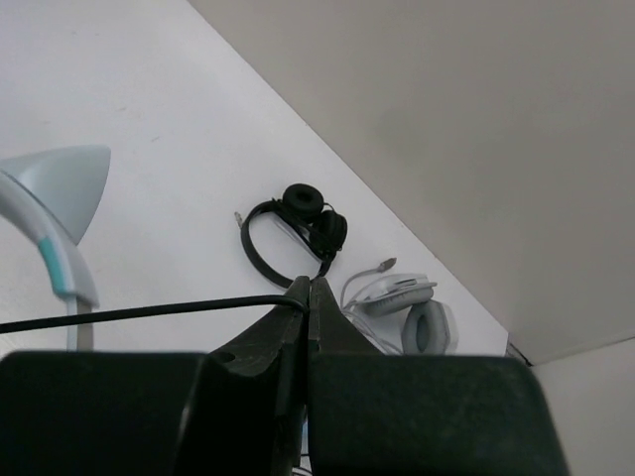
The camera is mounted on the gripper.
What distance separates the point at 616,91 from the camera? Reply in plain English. The z-distance from the camera to the point at 616,91 is 52.6 centimeters.
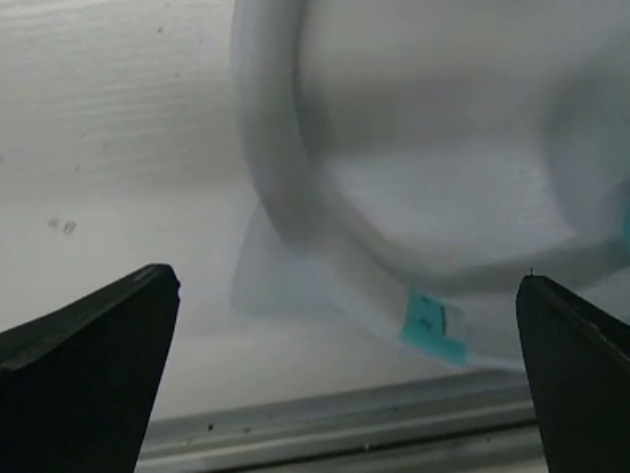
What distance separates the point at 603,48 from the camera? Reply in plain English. The z-distance from the camera to the point at 603,48 is 18.7 centimeters.
